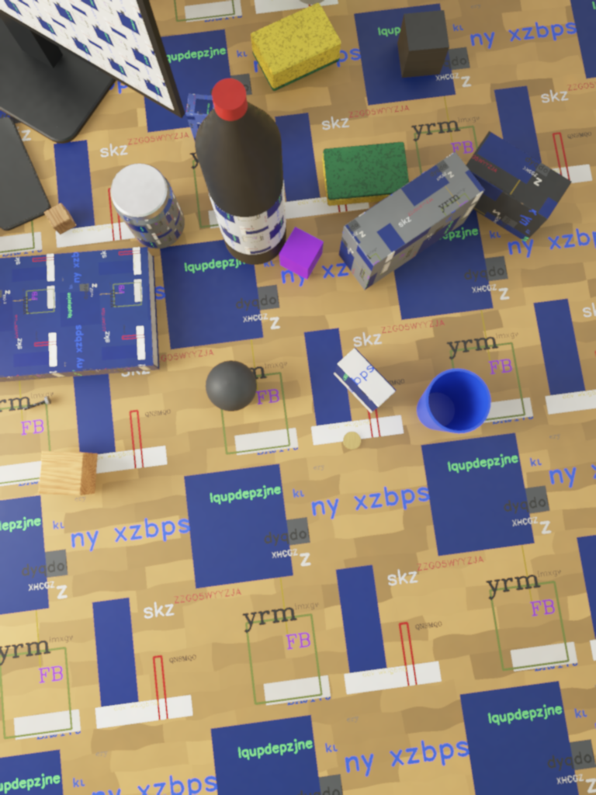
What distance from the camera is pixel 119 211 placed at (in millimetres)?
738

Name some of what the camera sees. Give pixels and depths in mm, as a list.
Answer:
- sponge [296, 46]: 818 mm

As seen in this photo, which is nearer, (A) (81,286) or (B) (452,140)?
(A) (81,286)

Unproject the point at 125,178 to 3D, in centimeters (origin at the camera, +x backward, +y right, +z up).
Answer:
(-72.5, -21.3, 27.1)

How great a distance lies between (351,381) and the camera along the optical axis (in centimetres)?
73.6

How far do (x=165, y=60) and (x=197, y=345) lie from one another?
13.36 inches

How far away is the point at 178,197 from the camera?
32.78 inches

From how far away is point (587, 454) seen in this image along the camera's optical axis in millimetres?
787

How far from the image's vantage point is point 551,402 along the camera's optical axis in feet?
2.611

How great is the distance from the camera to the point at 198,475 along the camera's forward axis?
2.574 feet

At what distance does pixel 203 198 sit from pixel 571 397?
22.83 inches

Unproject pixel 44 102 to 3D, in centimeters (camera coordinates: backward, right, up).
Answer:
(-84.0, -36.3, 42.3)

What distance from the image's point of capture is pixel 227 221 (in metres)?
0.692

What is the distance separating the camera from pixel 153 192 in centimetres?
72.3

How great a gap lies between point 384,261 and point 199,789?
2.298ft

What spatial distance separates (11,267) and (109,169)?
19.7 cm

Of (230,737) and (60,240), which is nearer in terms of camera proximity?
(230,737)

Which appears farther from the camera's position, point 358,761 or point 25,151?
point 25,151
